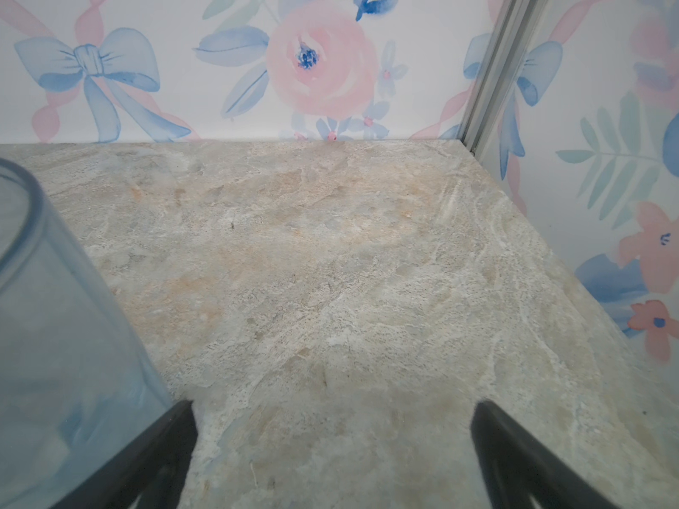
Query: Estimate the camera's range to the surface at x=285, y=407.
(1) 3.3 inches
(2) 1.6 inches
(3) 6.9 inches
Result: 3
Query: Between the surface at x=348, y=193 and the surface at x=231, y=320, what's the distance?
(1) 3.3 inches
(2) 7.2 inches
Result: 2
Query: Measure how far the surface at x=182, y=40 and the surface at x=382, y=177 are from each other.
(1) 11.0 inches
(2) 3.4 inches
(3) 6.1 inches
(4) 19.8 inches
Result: 1
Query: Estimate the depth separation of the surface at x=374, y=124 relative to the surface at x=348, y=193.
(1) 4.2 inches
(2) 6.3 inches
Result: 1
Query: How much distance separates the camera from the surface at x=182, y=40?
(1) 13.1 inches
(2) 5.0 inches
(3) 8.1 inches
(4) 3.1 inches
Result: 1
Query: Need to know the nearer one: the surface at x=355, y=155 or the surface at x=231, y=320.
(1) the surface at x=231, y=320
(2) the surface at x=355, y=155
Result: 1
